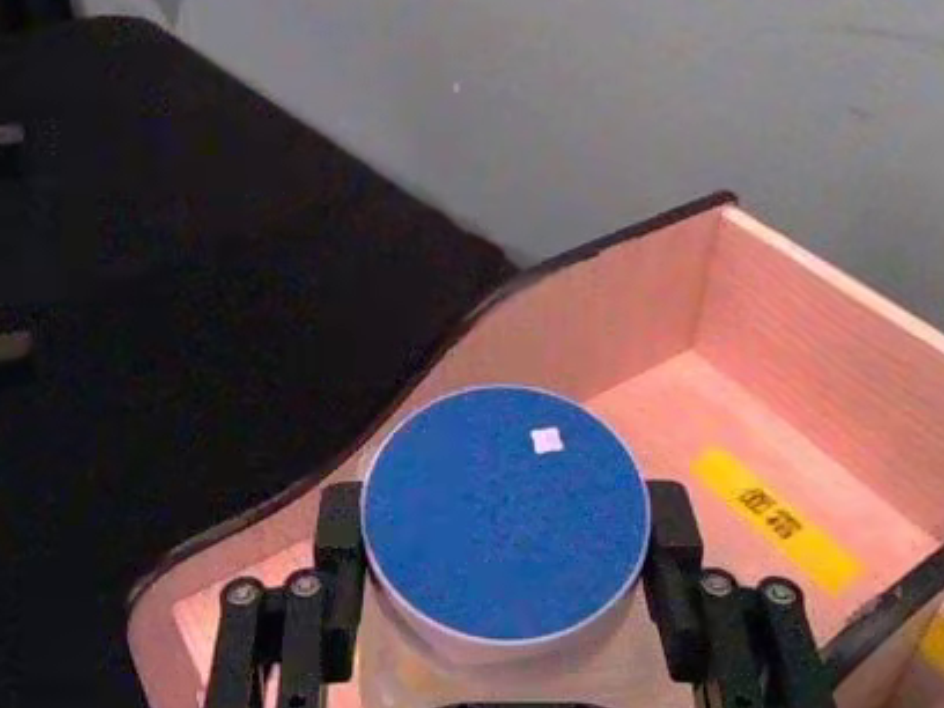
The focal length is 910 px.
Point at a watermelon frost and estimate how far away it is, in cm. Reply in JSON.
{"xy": [505, 510], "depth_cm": 14.4}
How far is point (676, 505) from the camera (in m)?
0.151
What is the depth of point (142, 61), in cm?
67.4
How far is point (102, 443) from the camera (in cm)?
36.8
